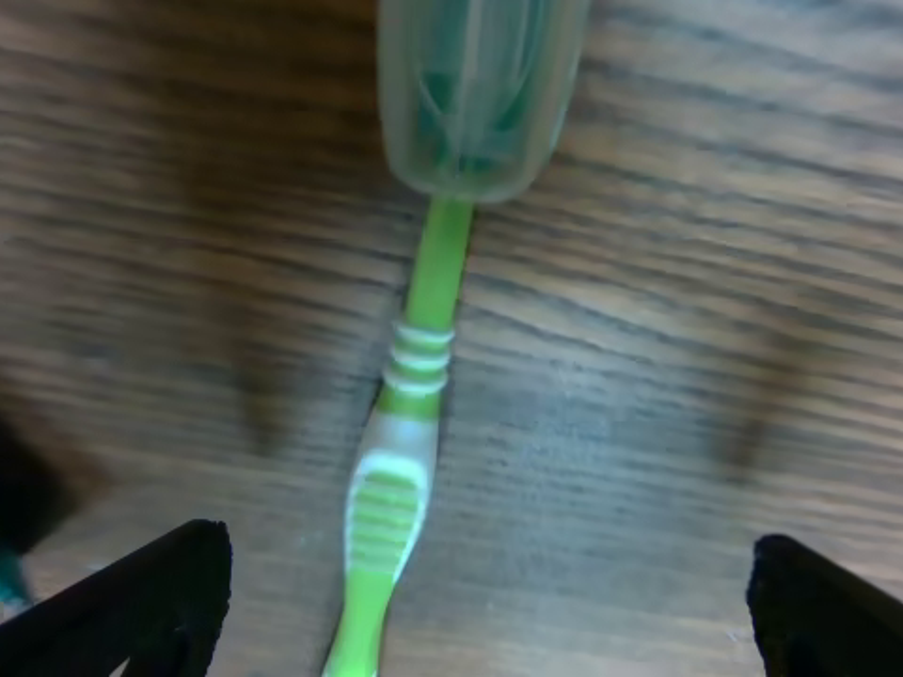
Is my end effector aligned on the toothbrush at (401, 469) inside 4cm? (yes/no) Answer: yes
